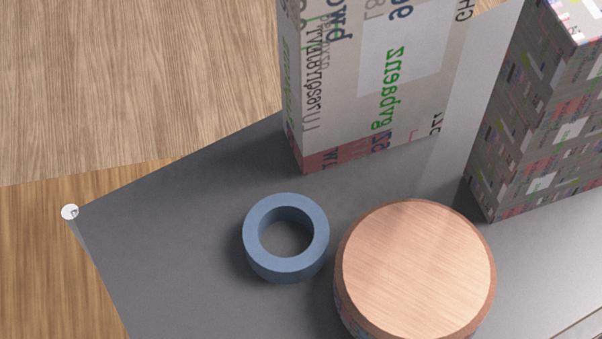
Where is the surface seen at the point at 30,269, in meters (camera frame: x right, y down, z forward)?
(-0.335, 0.124, 0.956)

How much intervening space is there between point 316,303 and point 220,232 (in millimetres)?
71

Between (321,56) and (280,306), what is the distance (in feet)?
0.48

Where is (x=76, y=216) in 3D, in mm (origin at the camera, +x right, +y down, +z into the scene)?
(-133, 28, 459)

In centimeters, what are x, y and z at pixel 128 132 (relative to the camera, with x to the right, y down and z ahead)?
(-44.1, -9.4, 197.3)

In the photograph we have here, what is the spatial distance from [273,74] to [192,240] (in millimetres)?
1632

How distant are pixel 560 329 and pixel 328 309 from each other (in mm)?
127

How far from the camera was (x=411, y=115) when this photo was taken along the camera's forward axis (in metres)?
0.45

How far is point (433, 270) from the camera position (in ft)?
1.32

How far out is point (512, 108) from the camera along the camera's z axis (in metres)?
0.38

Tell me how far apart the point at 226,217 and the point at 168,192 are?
0.04 m

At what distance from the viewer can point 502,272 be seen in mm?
439

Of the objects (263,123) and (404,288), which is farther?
(263,123)

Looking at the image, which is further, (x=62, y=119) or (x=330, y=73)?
(x=62, y=119)

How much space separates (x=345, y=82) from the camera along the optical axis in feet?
1.30

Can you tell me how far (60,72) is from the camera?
206.8 cm

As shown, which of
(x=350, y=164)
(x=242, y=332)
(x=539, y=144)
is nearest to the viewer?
(x=539, y=144)

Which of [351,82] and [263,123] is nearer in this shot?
[351,82]

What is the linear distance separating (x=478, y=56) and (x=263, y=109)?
4.946ft

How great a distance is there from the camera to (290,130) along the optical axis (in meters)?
0.46

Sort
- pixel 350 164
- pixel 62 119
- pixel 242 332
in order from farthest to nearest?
pixel 62 119 → pixel 350 164 → pixel 242 332

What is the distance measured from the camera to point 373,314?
15.40 inches

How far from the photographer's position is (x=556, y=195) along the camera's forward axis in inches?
17.70
